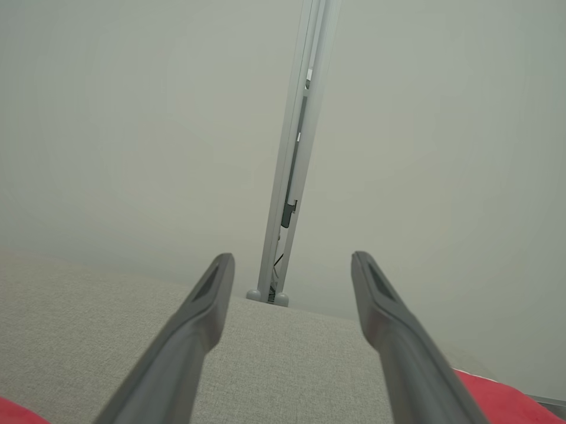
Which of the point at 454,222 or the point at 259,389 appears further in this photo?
the point at 454,222

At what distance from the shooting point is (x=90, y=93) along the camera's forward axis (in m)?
0.71

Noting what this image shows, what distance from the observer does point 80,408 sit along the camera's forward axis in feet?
0.76

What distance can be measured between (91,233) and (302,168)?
57.6 centimetres

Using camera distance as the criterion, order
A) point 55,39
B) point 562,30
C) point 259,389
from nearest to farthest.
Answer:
point 259,389, point 562,30, point 55,39

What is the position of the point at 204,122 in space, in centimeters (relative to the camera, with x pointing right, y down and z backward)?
(-18.1, -20.7, -69.9)

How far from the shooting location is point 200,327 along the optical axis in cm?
7.7

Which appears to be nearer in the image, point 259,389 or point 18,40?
point 259,389

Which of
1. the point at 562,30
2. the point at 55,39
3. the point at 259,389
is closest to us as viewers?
the point at 259,389

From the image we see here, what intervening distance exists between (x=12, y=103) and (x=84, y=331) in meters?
0.72

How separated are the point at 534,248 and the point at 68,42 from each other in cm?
120.0

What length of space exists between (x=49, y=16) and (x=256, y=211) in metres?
0.65

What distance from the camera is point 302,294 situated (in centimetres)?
76.4

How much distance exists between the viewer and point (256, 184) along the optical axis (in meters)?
0.71

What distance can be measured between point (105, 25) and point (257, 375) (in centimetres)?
80.0

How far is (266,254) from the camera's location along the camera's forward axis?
2.441ft

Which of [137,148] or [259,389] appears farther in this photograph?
[137,148]

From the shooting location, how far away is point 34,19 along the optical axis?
69.1 cm

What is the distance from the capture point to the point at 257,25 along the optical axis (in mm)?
658

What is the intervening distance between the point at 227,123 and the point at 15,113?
1.765ft

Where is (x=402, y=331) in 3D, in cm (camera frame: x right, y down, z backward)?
(3.0, 3.0, -7.1)

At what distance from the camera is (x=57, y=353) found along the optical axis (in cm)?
28.6

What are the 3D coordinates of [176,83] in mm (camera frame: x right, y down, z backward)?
(-242, -293, -690)
